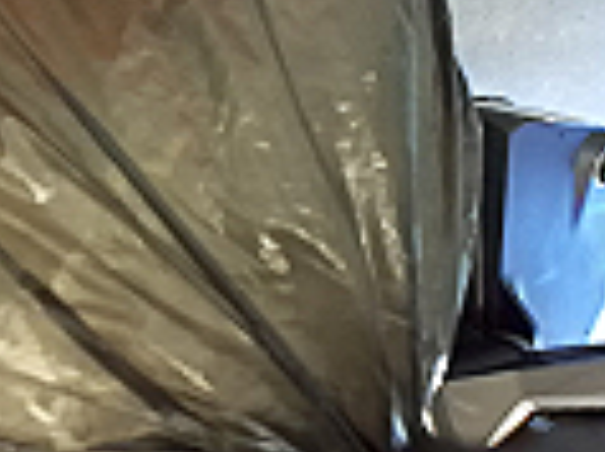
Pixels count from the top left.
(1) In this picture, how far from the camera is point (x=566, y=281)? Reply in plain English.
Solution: It's roughly 64.4 cm from the lens.
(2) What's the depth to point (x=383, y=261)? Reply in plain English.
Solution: Depth: 13.7 cm.
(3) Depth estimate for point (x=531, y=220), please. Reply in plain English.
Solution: Roughly 59.4 cm.
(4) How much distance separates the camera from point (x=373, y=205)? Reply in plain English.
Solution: It's 13.8 cm away.
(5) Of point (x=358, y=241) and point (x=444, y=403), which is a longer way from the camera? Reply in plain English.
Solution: My answer is point (x=444, y=403).
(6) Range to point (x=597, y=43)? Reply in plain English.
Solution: Depth: 103.8 cm.
